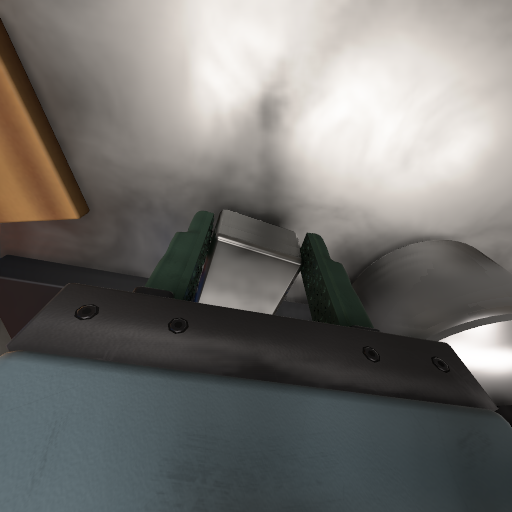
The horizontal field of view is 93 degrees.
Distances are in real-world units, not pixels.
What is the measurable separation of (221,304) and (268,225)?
0.195ft

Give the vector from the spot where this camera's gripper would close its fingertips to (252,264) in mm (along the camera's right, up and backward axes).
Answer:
(-3, -17, 15)

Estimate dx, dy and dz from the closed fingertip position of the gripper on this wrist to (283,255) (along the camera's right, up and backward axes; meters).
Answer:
(0.014, -0.012, 0.017)

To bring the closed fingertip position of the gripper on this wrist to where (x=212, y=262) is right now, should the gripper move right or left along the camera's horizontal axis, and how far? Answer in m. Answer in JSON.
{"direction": "left", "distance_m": 0.026}

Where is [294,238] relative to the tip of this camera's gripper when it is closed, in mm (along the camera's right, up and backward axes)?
(24, -1, -3)

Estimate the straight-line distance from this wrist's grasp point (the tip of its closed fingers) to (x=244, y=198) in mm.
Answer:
33

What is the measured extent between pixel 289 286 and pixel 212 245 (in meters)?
0.052

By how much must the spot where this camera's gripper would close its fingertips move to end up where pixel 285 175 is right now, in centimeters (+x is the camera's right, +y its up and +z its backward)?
(1.8, 4.0, -0.6)

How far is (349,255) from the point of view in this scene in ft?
0.636

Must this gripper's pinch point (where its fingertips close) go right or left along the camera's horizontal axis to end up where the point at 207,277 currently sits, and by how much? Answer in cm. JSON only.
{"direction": "left", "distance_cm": 3.0}

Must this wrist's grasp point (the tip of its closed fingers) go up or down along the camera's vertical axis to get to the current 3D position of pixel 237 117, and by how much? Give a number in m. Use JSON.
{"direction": "up", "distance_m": 0.068}

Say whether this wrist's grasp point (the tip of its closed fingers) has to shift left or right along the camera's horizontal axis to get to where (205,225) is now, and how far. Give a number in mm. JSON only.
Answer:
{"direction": "left", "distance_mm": 28}

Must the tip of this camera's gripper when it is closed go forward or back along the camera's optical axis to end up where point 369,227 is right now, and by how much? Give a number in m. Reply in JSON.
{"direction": "forward", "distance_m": 0.028}

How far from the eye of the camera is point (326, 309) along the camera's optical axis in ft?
0.338

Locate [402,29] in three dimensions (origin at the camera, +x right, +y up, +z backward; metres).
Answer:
(0.072, 0.112, -0.119)

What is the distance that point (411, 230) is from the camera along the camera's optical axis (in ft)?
0.595

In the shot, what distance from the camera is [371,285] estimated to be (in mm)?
184

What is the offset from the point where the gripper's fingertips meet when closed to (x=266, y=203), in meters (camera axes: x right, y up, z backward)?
(0.006, 0.024, -0.017)

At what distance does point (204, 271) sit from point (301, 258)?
0.186 feet

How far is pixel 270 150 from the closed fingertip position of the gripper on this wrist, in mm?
54
